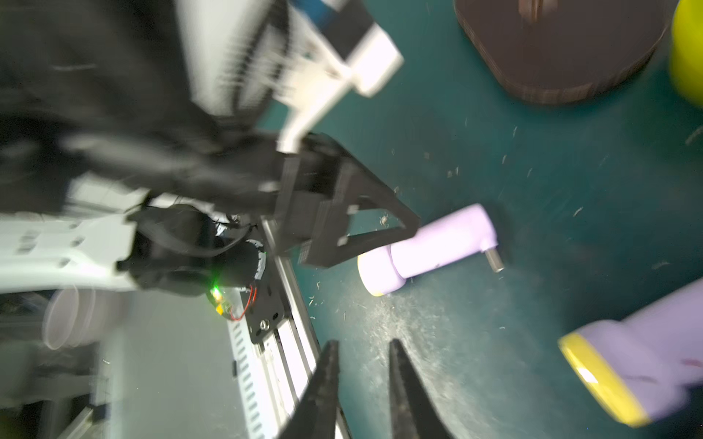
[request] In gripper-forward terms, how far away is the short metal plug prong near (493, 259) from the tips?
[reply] Around 4.5in
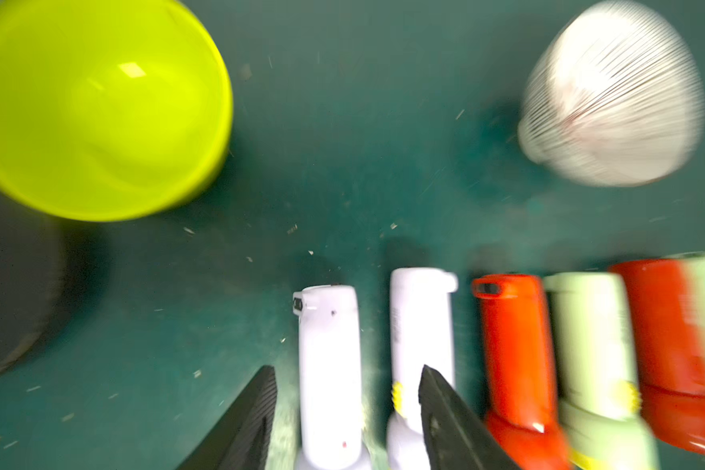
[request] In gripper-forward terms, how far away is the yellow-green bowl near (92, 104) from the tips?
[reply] Around 4.3in
